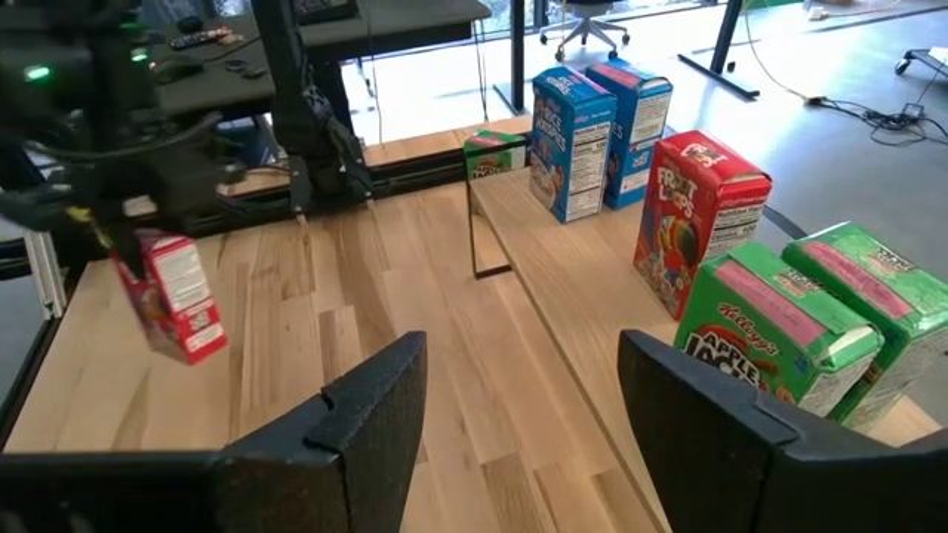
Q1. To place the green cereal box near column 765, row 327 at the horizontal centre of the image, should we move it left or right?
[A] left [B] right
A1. A

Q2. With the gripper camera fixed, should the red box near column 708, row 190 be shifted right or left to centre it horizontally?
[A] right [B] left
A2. B

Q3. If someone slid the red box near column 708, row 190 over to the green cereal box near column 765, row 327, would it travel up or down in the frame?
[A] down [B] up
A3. A

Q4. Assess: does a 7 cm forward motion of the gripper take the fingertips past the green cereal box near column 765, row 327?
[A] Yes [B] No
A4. B

